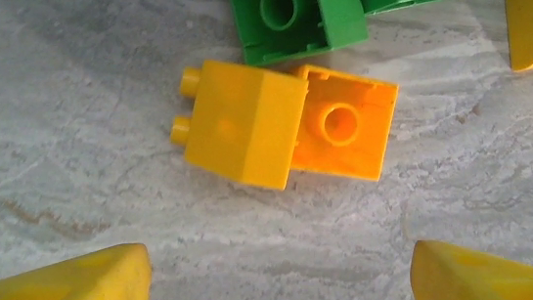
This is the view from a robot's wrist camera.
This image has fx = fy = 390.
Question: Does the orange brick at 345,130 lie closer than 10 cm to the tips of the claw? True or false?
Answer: True.

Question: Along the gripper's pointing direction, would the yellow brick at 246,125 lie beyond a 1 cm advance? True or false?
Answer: True.

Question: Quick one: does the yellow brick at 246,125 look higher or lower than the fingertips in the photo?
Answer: Higher.

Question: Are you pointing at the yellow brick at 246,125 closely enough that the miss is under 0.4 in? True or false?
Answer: False.

